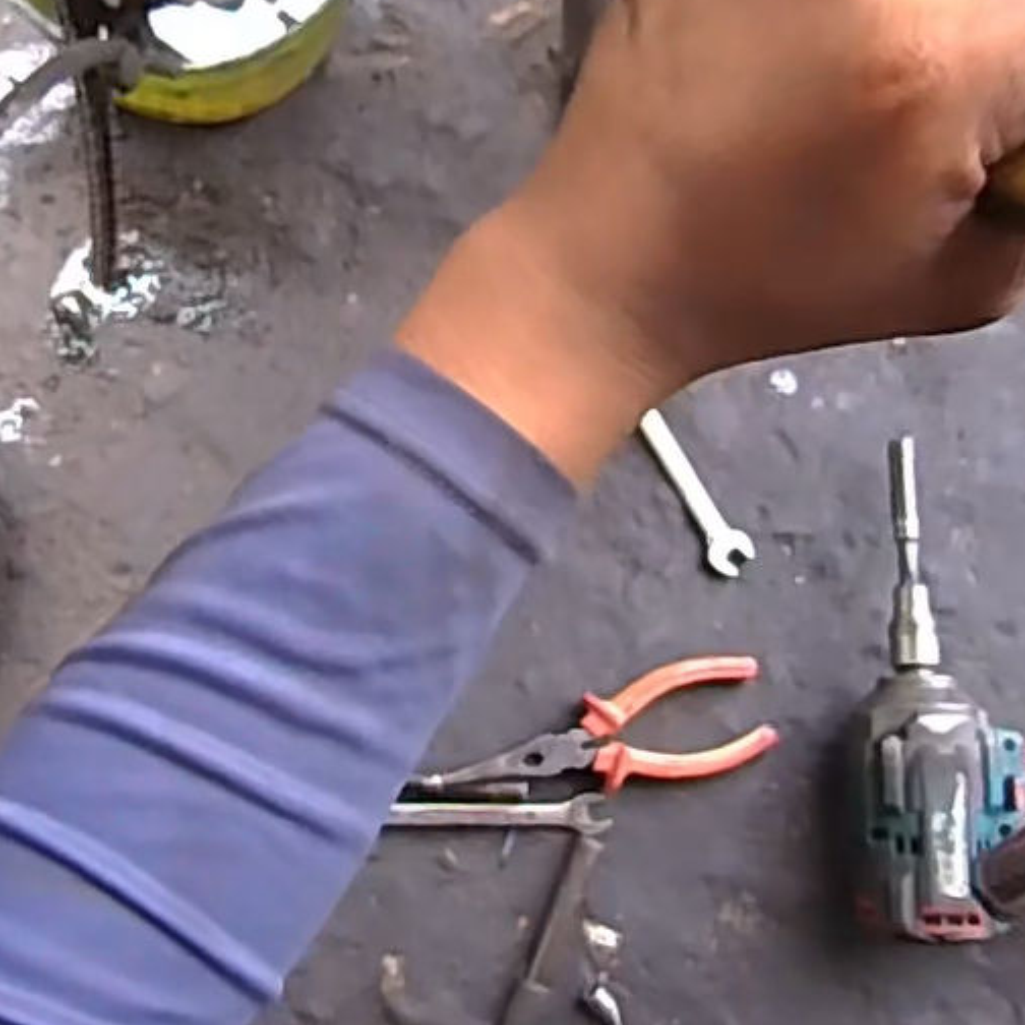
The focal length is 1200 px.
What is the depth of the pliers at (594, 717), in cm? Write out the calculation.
Opposite edges: (414, 785), (776, 732)
Real size across the line of sight ≈ 17.8 cm
Apparent size = √((776 − 414)² + (785 − 732)²) = 366 px
Depth = focal length × real size ÷ apparent size = 1200 × 17.8 ÷ 366 = 58.4 cm
